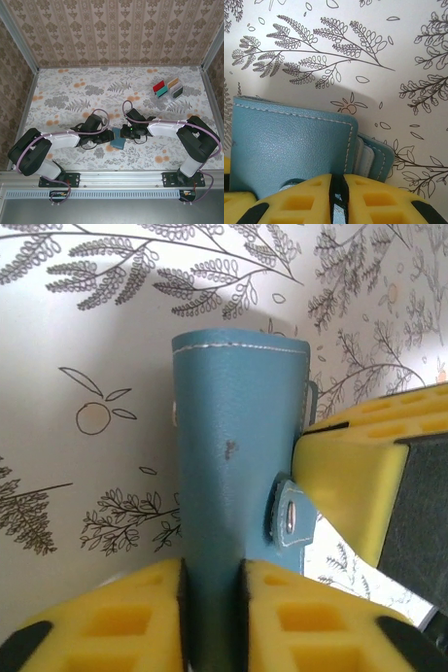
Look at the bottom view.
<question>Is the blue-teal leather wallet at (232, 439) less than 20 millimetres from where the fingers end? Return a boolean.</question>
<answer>false</answer>
